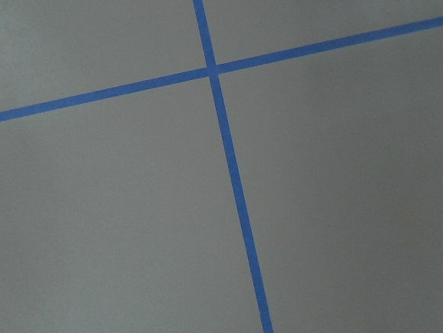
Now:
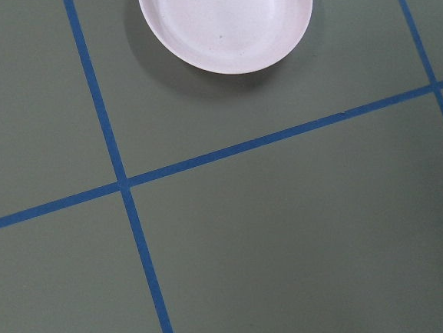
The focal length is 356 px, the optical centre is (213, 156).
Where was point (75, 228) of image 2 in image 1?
[163, 108]
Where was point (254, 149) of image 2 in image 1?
[353, 46]
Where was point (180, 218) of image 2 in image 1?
[267, 110]
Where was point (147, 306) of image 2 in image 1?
[226, 193]
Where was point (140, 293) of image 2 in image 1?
[221, 179]
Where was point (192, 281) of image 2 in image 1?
[272, 175]
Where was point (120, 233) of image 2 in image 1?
[206, 119]
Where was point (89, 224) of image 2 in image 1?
[176, 107]
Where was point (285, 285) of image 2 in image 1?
[370, 193]
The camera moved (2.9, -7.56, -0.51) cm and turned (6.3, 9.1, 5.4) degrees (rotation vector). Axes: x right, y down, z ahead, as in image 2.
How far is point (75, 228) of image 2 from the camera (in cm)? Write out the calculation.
Match in image 1: (163, 108)
Lens distortion: small
With the camera's turn undone = (163, 108) rotated by (-6.3, -9.1, -5.4) degrees = (102, 154)
Shift in y = 154 - 228 = -74 px
Pixels from centre = 154 - 156 = -2 px
Depth = (focal length * move down - pixels from centre * move ahead) / shift = (356 * (-7.56) - (-2) * (-0.51)) / (-74) = (-2691.36 - 1.02) / (-74) = -2692.38 / (-74) = 36.4 cm
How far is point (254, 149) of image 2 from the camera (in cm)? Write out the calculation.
Match in image 1: (353, 46)
Lens distortion: small
With the camera's turn undone = (353, 46) rotated by (-6.3, -9.1, -5.4) degrees = (280, 82)
Shift in y = 82 - 149 = -67 px
Pixels from centre = 82 - 156 = -74 px
Depth = (focal length * move down - pixels from centre * move ahead) / shift = (356 * (-7.56) - (-74) * (-0.51)) / (-67) = (-2691.36 - 37.74) / (-67) = -2729.1 / (-67) = 40.7 cm
